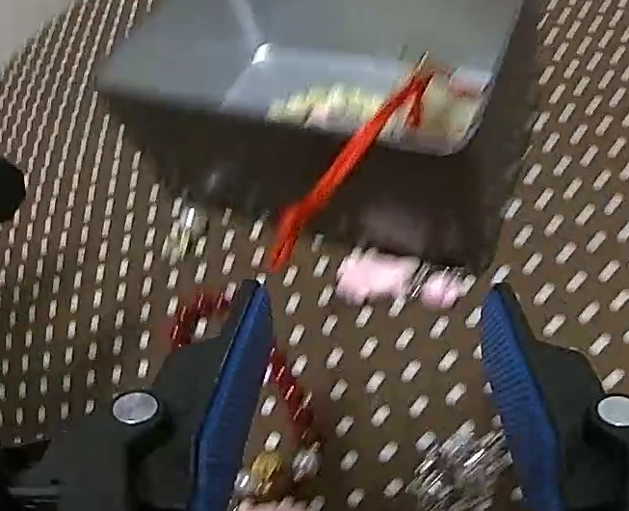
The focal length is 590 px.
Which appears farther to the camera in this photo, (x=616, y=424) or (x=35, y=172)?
(x=35, y=172)

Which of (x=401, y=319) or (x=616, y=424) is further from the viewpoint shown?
(x=401, y=319)

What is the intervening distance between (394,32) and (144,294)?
148 millimetres

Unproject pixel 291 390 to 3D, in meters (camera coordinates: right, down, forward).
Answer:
(-0.008, 0.044, 0.190)

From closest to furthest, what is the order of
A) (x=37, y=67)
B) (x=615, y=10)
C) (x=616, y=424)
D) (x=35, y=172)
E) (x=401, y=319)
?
(x=616, y=424) < (x=401, y=319) < (x=615, y=10) < (x=35, y=172) < (x=37, y=67)

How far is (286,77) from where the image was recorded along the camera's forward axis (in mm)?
270

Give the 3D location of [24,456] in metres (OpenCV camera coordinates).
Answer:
(-0.042, 0.031, 0.077)

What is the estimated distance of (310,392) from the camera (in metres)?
0.191

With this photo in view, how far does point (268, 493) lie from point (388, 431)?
4.1cm

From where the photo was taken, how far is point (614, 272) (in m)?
0.180

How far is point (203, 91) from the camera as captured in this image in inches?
10.15

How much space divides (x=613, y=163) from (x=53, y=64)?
1.085 feet

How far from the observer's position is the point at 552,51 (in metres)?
0.236

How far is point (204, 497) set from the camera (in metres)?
0.073

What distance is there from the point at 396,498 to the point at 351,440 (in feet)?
0.078

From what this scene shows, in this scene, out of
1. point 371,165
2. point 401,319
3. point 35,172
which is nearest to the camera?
point 371,165

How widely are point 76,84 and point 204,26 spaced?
4.85 inches

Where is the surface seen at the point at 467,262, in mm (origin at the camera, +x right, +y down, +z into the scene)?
(48, 3, 185)

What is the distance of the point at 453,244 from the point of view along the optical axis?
0.178m

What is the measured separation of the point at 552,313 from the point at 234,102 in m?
0.173

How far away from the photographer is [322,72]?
0.265 m

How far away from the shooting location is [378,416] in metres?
0.181

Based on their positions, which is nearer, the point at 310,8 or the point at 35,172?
the point at 310,8
